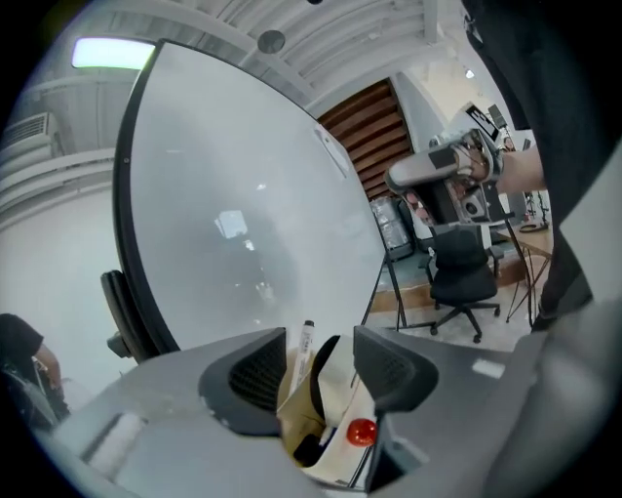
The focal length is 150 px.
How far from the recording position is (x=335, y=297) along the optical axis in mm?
324

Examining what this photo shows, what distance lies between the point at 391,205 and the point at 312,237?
2.34m

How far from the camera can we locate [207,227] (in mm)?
148

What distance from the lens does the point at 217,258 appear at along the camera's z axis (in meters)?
0.15

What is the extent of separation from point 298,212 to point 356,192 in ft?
2.03

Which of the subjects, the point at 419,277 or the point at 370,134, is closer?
the point at 419,277

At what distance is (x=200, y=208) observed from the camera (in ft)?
0.48

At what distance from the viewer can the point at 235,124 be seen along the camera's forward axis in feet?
0.70

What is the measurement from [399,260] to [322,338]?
241.2 cm

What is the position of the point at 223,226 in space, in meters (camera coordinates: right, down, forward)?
(-0.108, -0.029, 0.166)

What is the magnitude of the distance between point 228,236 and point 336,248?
0.939 feet

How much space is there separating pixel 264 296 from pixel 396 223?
2465 mm

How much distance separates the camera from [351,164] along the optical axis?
950mm

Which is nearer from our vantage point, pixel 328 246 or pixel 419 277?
pixel 328 246

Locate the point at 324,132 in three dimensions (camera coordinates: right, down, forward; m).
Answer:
(0.068, -0.632, 0.674)

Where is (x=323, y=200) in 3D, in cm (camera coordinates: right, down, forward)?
(3.5, -14.1, 41.5)

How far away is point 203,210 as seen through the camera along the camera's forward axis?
5.83 inches

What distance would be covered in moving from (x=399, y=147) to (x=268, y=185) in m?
2.86

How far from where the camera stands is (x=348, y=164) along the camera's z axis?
0.87m

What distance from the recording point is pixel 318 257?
314 mm

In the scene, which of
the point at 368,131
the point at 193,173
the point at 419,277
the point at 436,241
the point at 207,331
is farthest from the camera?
the point at 368,131

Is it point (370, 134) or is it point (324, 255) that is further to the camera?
point (370, 134)

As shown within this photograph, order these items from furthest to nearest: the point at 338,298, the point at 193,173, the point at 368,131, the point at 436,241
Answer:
1. the point at 368,131
2. the point at 436,241
3. the point at 338,298
4. the point at 193,173
